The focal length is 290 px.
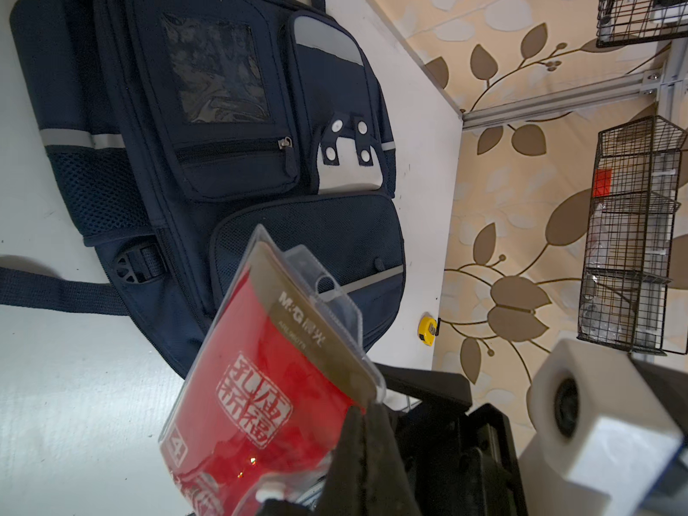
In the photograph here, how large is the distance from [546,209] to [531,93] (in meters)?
0.26

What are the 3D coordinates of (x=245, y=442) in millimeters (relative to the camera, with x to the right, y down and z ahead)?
(-42, 76, 130)

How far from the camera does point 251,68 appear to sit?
0.30m

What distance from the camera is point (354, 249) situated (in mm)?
355

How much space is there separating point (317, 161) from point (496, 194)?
24.00 inches

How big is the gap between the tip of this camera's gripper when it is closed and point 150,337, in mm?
238

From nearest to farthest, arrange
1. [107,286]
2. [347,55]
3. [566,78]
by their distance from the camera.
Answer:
[107,286] < [347,55] < [566,78]

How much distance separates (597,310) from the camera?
0.49 metres

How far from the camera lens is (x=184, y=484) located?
0.15 meters

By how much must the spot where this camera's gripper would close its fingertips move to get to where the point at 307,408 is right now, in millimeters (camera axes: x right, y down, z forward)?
(-21, 6, 24)

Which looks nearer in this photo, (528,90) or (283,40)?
(283,40)

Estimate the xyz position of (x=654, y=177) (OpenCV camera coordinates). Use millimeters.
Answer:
(575, -139, 482)

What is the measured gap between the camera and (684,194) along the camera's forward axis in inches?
19.07

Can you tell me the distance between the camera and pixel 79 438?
27.8cm

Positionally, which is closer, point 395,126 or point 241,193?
point 241,193

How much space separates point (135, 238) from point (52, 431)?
0.17 m

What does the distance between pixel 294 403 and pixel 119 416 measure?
0.28 m

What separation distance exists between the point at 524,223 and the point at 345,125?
564mm

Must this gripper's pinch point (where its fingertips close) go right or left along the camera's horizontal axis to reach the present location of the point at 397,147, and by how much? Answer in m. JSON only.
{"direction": "right", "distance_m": 0.103}

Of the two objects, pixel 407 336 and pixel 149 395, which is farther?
pixel 407 336

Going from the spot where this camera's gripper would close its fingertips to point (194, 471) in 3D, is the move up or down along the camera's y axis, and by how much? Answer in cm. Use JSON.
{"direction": "down", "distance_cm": 4.5}

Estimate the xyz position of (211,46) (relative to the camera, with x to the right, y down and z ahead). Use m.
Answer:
(-0.120, -0.182, 0.275)

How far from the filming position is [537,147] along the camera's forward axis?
0.68 metres

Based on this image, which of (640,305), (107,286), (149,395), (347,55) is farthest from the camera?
(640,305)

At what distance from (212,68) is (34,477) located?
36.0cm

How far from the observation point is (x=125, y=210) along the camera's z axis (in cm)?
25.8

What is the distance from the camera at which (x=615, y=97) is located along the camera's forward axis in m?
0.57
